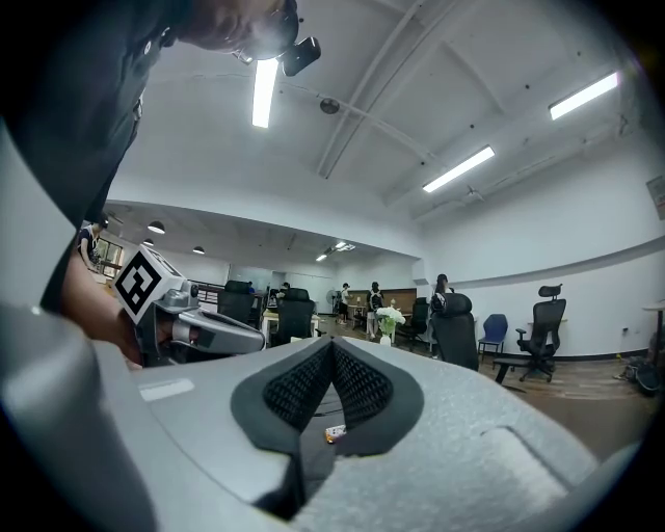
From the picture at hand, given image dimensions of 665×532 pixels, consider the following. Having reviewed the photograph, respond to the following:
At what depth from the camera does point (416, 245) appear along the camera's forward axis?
3.556m

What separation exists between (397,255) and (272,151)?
11.013 feet

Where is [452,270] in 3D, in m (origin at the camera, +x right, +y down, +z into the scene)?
(2.594, 0.190, 2.918)

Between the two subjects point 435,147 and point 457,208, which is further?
point 457,208

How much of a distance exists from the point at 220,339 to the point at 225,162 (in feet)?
11.155

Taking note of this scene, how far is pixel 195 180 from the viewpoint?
2045mm

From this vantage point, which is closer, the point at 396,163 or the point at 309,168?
the point at 396,163

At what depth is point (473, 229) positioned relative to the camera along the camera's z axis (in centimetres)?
253.5

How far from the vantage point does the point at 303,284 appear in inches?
182.83

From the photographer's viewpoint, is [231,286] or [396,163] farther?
[396,163]

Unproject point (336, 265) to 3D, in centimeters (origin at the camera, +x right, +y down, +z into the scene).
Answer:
(11.6, 11.5, 503.6)

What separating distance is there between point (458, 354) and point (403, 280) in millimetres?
3681

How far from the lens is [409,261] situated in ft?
13.418

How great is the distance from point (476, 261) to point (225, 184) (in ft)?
15.834

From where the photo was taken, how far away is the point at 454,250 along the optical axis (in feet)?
9.573

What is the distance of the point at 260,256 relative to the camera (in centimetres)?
450.0

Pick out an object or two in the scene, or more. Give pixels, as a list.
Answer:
- tag [335, 433]

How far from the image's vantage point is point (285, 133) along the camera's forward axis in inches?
83.04
